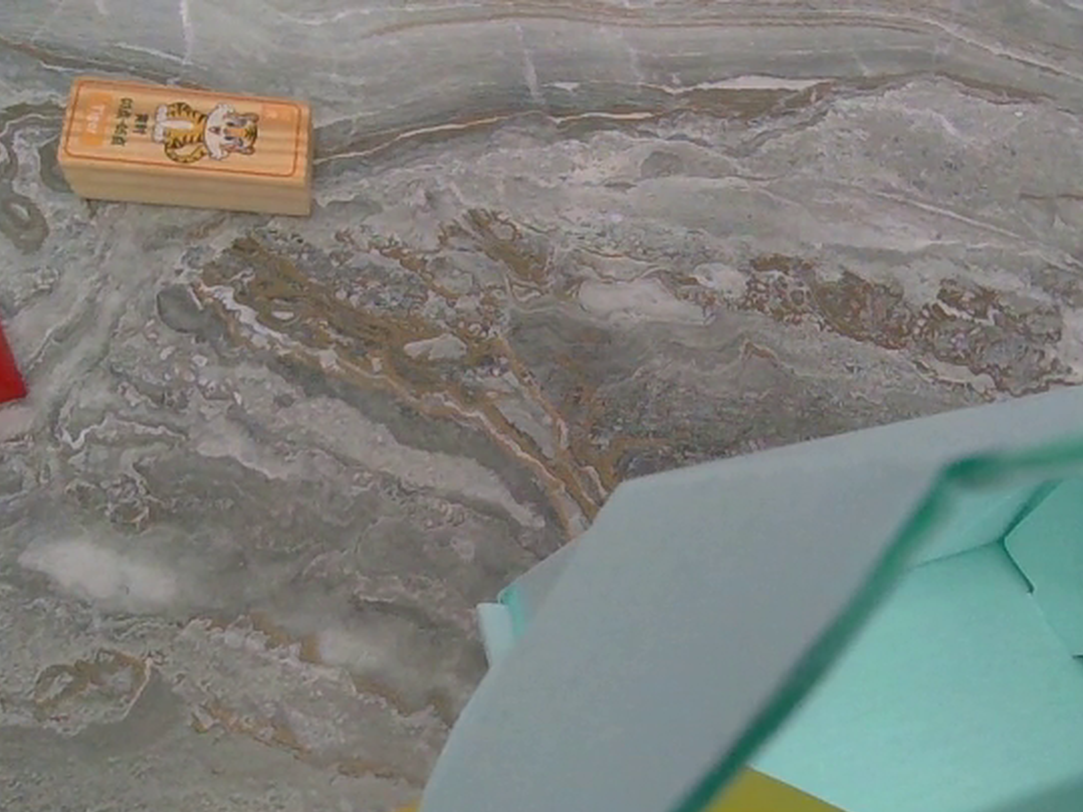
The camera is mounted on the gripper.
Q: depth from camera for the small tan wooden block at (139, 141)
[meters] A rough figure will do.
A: It's 0.20 m away.
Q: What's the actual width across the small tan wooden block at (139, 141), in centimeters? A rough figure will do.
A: Somewhere near 3 cm.
